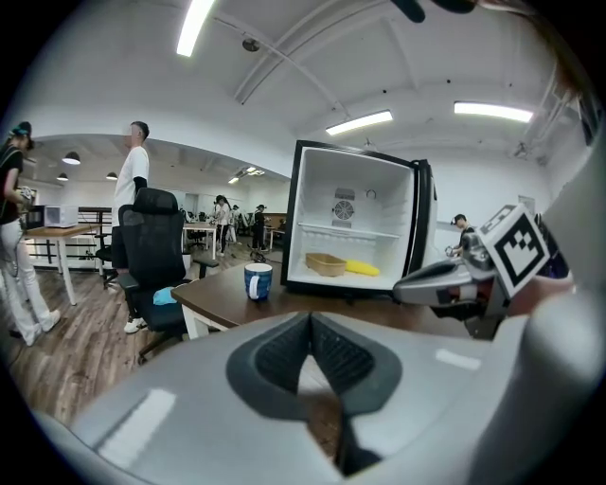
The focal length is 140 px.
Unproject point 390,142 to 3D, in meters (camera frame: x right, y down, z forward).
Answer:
(2.048, -2.399, 2.751)

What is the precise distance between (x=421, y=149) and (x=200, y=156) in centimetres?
632.0

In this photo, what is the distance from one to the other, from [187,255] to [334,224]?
9.099 feet

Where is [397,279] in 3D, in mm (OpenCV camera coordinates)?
(319, 134, 441)

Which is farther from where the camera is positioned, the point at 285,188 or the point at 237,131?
the point at 285,188

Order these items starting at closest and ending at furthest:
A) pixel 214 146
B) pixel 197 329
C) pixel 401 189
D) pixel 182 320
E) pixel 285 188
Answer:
pixel 197 329 < pixel 401 189 < pixel 182 320 < pixel 214 146 < pixel 285 188

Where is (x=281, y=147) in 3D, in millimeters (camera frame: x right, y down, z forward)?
(-585, -2300, 3091)

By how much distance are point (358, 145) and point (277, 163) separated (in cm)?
214.2

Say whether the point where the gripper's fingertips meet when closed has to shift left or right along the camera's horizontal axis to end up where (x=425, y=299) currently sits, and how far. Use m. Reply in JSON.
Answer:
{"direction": "right", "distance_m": 0.137}

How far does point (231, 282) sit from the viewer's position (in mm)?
459

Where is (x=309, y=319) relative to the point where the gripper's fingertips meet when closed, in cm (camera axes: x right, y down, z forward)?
(-0.5, 0.7, -0.7)

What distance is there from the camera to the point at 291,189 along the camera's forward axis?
41.2 cm

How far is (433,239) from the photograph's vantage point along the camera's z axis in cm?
38.3

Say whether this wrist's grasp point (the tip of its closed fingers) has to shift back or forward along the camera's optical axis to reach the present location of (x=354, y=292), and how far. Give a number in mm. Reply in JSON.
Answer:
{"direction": "forward", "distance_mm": 326}

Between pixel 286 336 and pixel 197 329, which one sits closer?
pixel 286 336

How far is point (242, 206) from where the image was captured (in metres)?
4.63

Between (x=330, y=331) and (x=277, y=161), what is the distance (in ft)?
12.06

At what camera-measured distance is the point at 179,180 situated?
333.7 cm

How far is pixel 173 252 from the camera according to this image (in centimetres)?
88.6

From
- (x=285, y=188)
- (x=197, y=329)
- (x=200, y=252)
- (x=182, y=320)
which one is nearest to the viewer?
(x=197, y=329)

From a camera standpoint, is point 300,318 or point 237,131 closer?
point 300,318

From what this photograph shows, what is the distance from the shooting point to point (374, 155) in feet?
1.30

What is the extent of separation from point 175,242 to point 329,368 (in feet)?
4.39

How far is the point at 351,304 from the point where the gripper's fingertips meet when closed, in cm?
36.0

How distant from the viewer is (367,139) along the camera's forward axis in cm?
262.1

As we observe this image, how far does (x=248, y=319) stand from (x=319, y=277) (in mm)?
262

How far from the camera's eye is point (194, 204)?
3.84 meters
